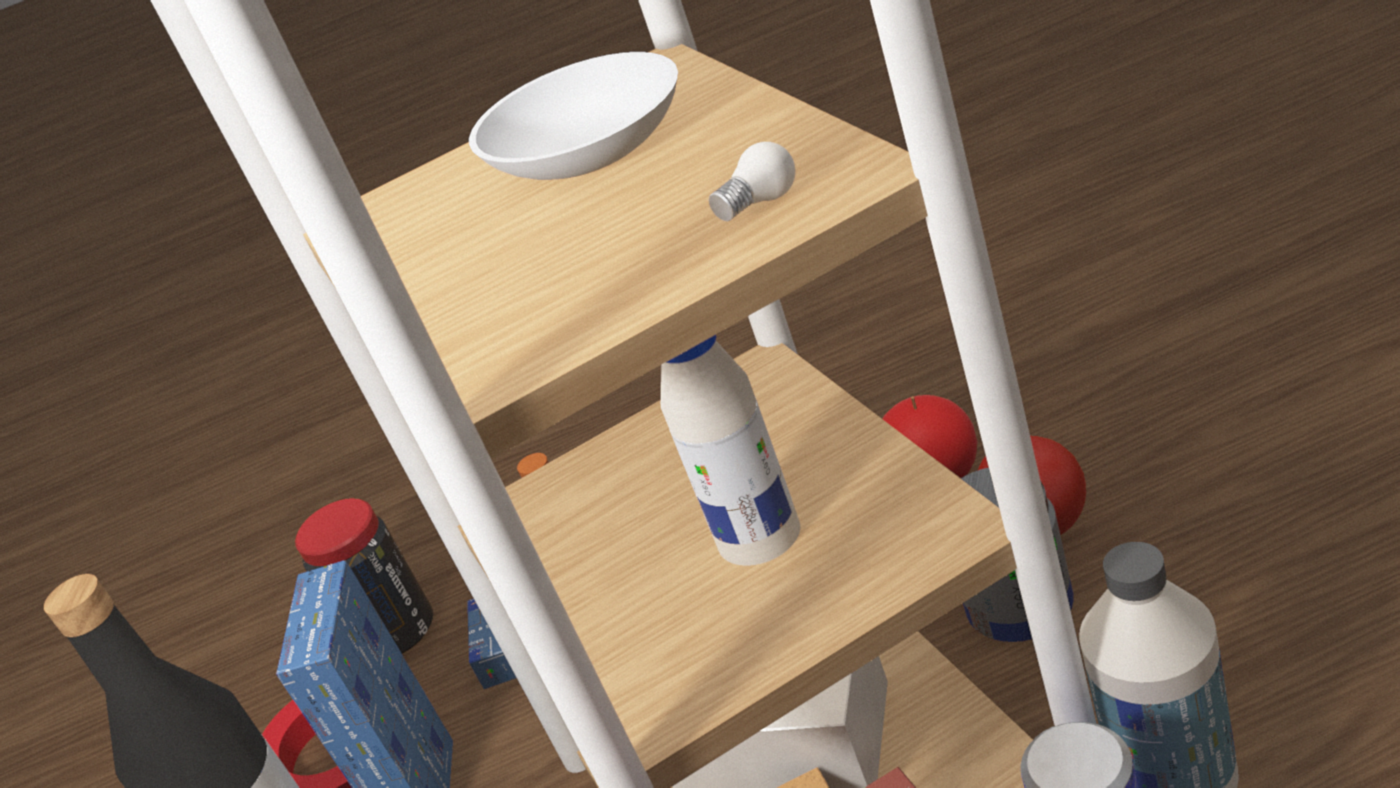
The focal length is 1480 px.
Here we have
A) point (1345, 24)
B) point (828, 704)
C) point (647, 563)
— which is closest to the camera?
point (647, 563)

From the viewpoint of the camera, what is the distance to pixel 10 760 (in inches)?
46.78

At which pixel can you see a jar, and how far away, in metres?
(370,565), 1.095 metres

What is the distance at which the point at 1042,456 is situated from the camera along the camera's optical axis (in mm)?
996

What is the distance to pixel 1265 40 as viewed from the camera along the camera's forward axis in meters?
1.510

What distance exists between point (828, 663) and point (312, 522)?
21.67 inches

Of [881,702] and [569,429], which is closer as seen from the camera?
[881,702]

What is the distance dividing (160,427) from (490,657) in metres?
0.677

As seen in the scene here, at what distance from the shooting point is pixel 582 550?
0.813 metres

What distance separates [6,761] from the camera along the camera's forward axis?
1189 mm

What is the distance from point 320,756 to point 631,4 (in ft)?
4.635

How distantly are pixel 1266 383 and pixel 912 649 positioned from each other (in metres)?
0.354

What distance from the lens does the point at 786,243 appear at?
595 millimetres

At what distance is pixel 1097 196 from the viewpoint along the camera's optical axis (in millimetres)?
1369

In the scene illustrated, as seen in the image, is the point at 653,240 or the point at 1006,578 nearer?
the point at 653,240

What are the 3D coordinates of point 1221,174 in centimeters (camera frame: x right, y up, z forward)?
(47.2, 19.8, 133.4)

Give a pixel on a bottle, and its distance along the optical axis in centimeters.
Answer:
[728, 454], 71.9 centimeters

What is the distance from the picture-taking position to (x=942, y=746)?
0.889m

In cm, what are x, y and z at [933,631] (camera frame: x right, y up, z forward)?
(15.7, -16.0, 99.2)
